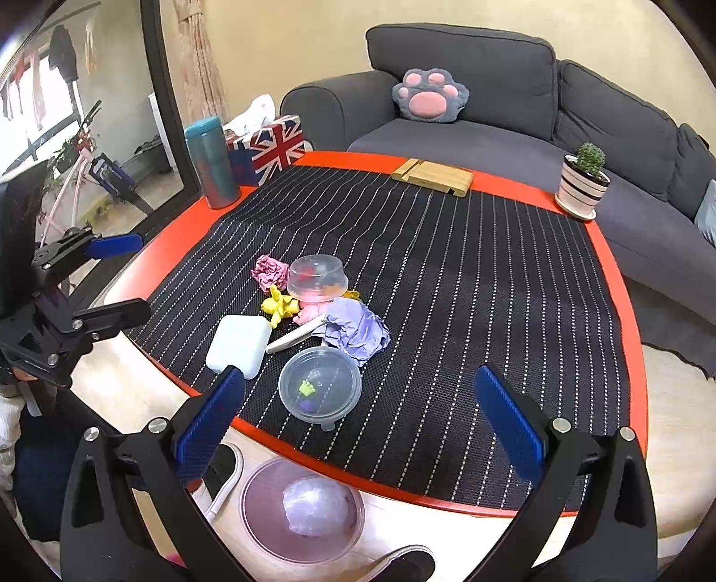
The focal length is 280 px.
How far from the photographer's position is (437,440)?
174 millimetres

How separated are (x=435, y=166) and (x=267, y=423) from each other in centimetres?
45.9

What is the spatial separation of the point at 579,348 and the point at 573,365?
25 millimetres

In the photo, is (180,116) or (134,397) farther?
(180,116)

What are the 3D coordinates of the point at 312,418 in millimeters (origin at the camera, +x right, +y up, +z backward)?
(-30, -86, -169)

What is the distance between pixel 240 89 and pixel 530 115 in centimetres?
135.3

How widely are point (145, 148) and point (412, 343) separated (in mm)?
2976

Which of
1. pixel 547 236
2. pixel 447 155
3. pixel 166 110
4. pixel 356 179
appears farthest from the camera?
pixel 166 110

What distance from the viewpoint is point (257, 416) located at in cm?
19.2

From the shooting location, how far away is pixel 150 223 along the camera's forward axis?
3.875ft

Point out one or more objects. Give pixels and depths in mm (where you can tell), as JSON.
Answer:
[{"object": "pale square lid", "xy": [240, 344], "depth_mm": 217}, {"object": "upturned clear tub", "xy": [317, 281]}, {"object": "purple paper ball", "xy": [356, 329], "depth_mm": 200}, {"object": "pink bin", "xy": [303, 511], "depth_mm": 441}, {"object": "yellow scrap", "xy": [280, 307], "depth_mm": 233}, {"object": "clear round container", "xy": [319, 388]}]

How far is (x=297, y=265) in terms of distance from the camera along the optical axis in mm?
257

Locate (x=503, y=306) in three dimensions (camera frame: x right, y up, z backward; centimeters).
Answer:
(14.6, -1.6, -24.9)

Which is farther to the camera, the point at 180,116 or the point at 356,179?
the point at 180,116

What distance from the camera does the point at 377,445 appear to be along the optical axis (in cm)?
17.6

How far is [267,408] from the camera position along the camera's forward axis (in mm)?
198

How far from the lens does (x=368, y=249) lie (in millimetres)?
305

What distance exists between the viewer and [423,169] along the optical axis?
433 mm
